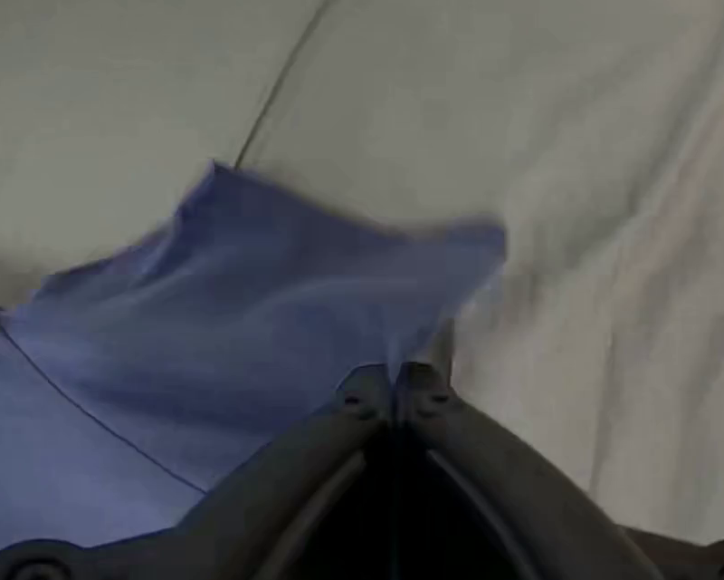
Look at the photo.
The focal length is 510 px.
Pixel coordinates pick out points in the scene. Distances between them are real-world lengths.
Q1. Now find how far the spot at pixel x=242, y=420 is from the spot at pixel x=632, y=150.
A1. ~244 millimeters.

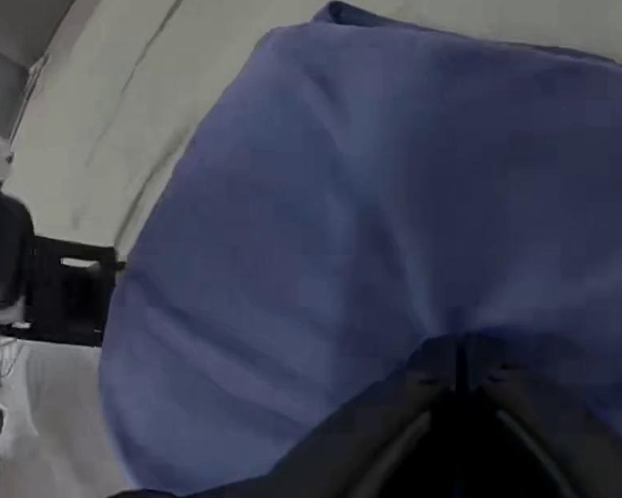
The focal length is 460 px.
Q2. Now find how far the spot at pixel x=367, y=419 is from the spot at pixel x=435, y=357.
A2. ~27 millimeters.

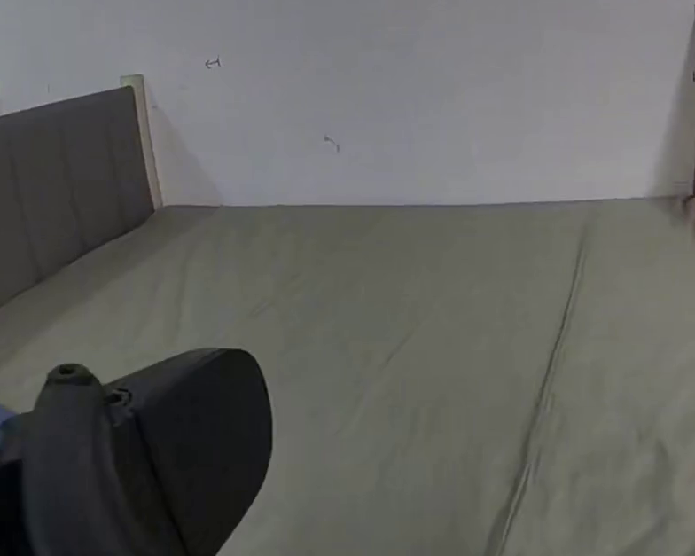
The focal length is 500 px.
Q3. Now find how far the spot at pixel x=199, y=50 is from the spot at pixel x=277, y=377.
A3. ~964 millimeters.

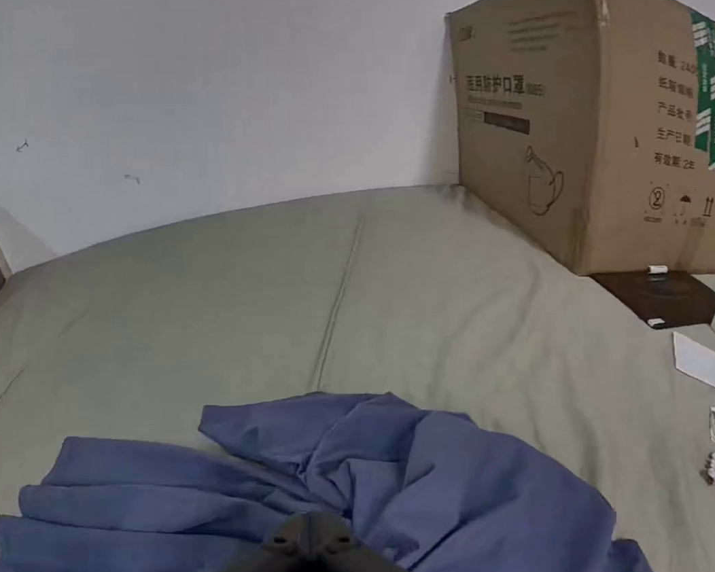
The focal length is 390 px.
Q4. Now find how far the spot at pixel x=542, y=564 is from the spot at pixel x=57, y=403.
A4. ~548 millimeters.

